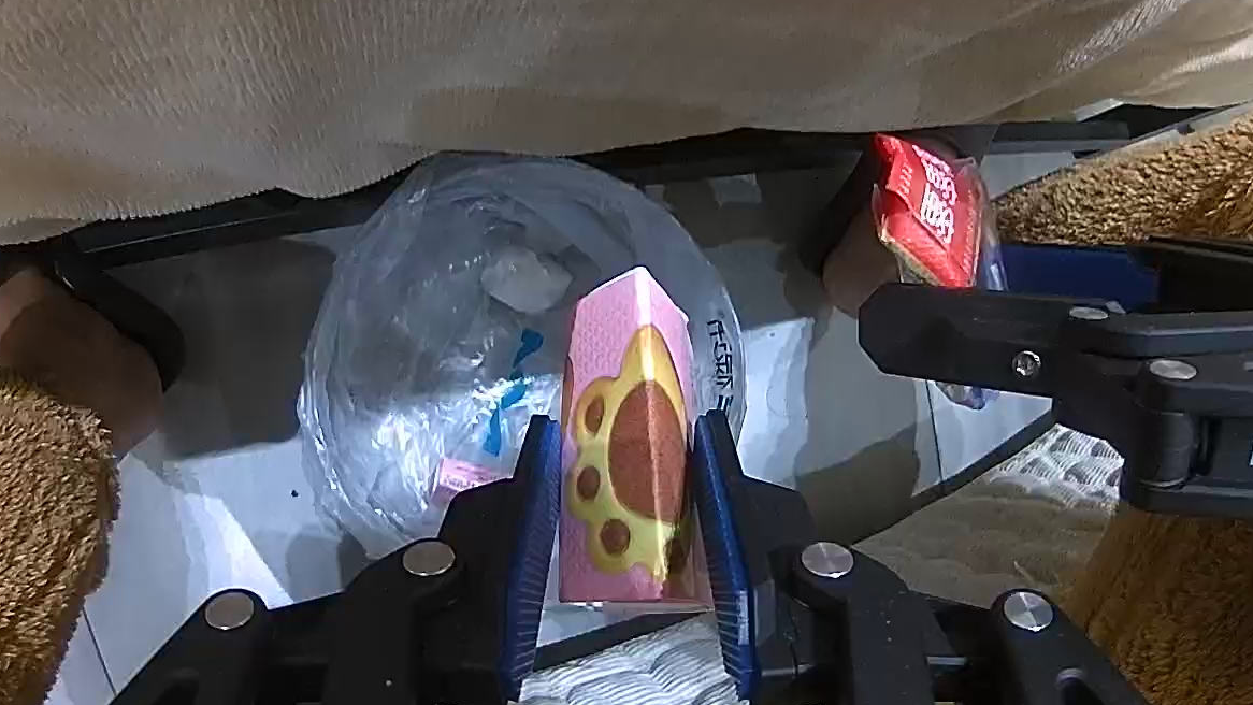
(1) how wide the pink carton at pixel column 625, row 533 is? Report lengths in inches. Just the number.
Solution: 0.9
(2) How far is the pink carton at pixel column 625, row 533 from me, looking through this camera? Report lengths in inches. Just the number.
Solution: 3.9
